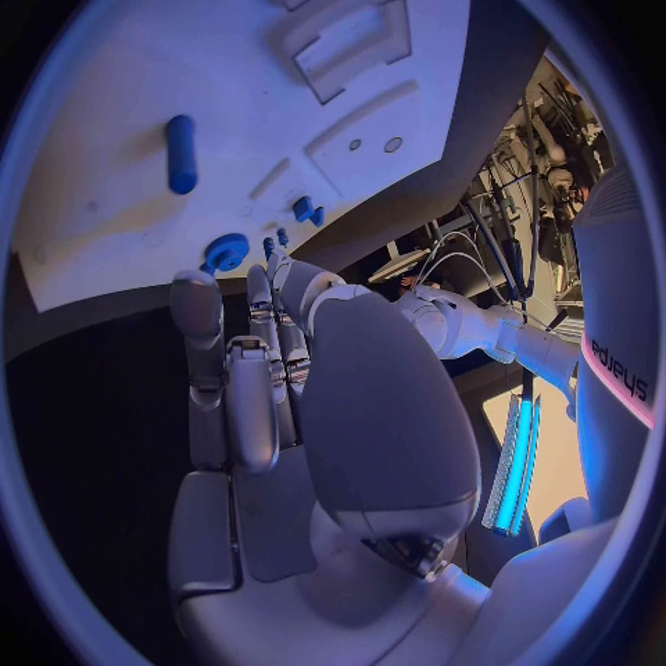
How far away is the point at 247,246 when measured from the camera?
9.11 inches

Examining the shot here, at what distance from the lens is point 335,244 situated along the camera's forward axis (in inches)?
16.75

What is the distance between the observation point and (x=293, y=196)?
190 mm

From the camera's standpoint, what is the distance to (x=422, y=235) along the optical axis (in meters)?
1.337

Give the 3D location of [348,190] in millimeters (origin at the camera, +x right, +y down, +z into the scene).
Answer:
(29, -154, 227)

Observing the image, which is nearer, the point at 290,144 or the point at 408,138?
the point at 290,144

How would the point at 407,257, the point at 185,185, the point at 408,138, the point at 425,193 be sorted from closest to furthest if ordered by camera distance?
the point at 185,185
the point at 408,138
the point at 425,193
the point at 407,257

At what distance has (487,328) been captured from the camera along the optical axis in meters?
0.333

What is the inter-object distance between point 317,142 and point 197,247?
0.540ft

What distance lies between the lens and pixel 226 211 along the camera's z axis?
165mm

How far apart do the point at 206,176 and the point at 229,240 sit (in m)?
0.091

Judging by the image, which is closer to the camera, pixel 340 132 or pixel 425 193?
pixel 340 132

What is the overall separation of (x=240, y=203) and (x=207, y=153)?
70 mm

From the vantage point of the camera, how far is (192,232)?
15.8 centimetres

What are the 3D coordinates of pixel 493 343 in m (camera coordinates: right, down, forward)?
(0.392, 0.022, 0.342)

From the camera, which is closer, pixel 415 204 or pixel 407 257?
pixel 415 204

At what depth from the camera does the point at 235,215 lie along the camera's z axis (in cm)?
17.8

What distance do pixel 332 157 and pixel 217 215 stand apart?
0.127 metres

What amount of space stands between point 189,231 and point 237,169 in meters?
0.078

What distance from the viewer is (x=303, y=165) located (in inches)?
6.14

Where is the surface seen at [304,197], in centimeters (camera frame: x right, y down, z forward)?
(-2.7, -12.5, 19.6)

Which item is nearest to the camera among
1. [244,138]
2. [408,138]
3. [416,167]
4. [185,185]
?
[185,185]

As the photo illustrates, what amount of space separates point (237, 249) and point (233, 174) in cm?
10.0
